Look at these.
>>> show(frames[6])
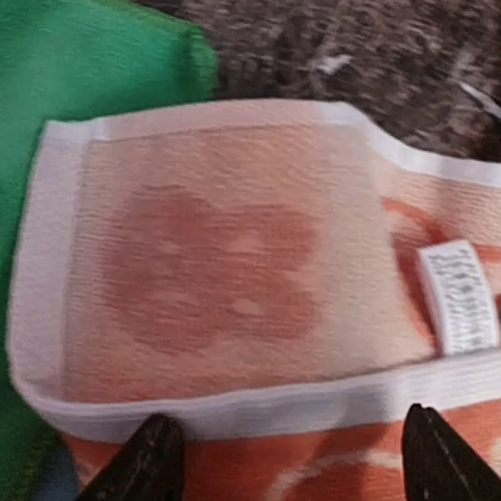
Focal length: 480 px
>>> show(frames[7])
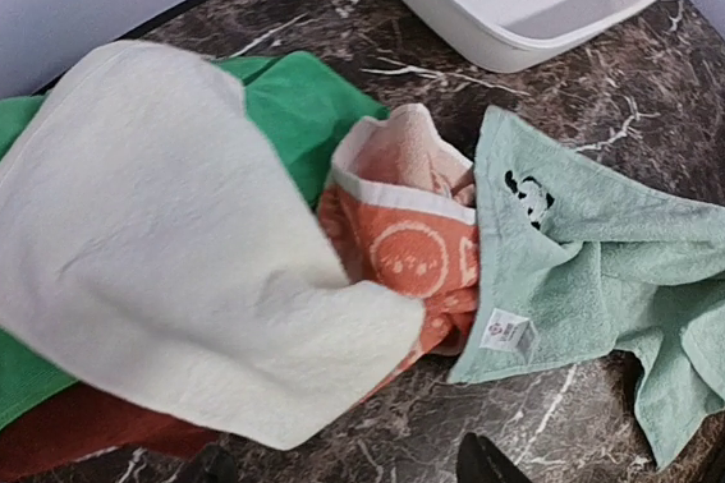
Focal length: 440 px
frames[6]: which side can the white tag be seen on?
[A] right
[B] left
[A]

